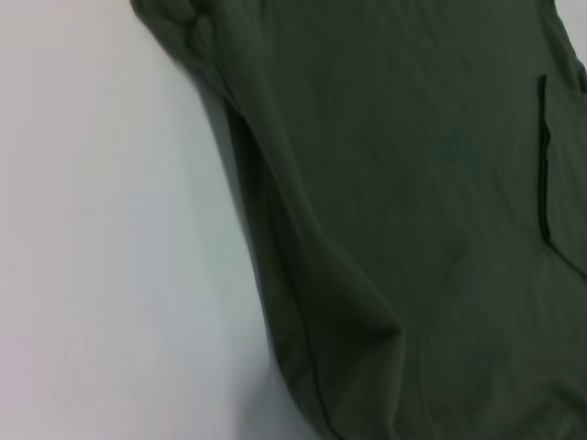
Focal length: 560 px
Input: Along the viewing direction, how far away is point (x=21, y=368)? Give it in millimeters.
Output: 176 mm
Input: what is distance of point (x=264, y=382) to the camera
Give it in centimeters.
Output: 23.2 cm
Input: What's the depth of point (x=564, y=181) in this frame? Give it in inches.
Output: 18.6 in
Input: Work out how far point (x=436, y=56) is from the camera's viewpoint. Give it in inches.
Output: 15.6 in
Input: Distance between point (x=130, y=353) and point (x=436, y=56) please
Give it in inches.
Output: 11.9 in
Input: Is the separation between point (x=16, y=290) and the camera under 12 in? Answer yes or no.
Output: yes
